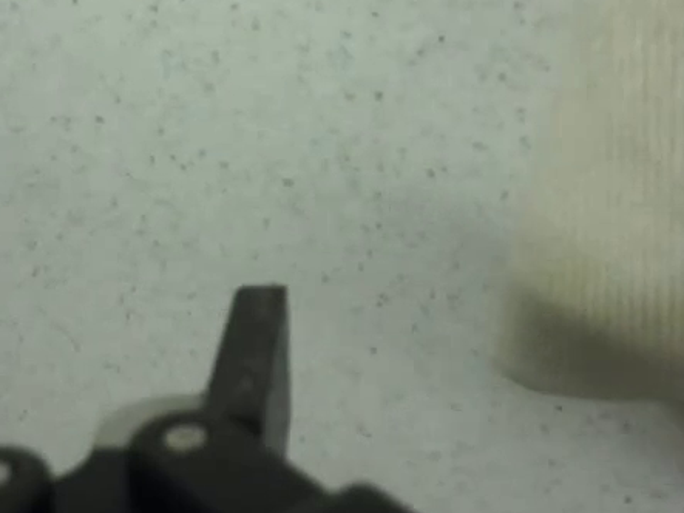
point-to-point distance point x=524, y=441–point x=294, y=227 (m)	0.069
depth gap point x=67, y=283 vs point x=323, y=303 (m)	0.047
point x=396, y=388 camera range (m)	0.265
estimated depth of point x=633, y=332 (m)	0.196
